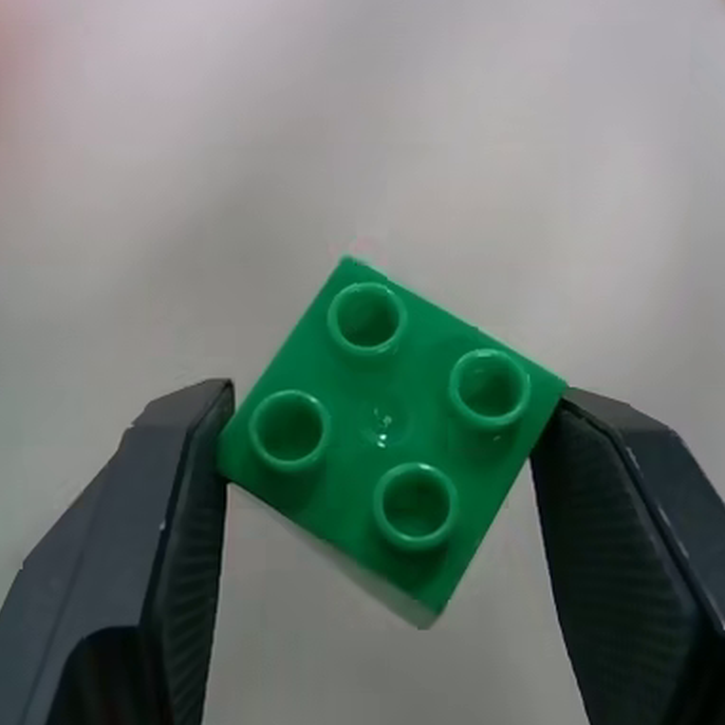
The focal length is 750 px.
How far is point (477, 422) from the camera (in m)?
0.09
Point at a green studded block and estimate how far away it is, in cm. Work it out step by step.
Position in the image: (393, 441)
Edges: (266, 370), (500, 508)
Apparent size = √((500 - 266)² + (508 - 370)²) = 272 px
Real size ≈ 3.2 cm
Distance = focal length · real size / apparent size = 750 · 3.2 / 272 = 8.8 cm
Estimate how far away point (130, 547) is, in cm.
6.6
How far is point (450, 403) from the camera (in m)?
0.09
